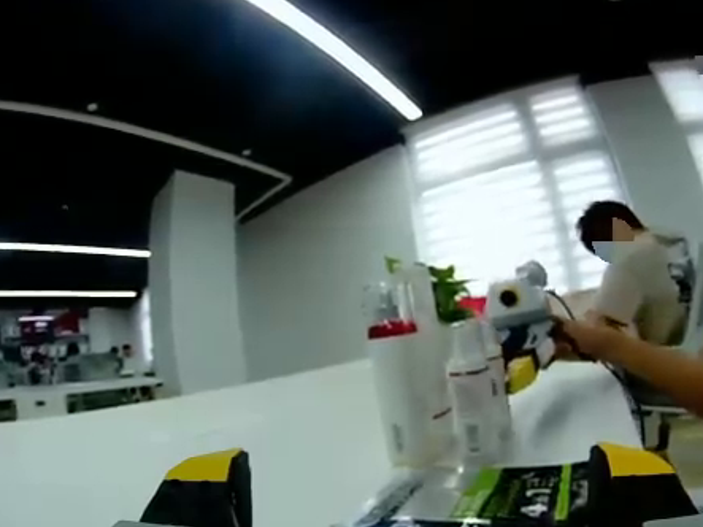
### Let me know the depth of the spot at pixel (499,273). Report lengths in metres. Round it. Just the number.
2.4

### Report the depth value at the spot at pixel (494,469). Report lengths in metres. Round it. Just the number.
0.2

### Which is farther out, the spot at pixel (535,78) or the spot at pixel (679,145)?
spot at pixel (535,78)

### In this image, which is closer: the spot at pixel (302,351) or the spot at pixel (256,221)?
spot at pixel (302,351)

### What's the depth to the spot at pixel (681,216), in metres? Round it. Just the number.
1.5

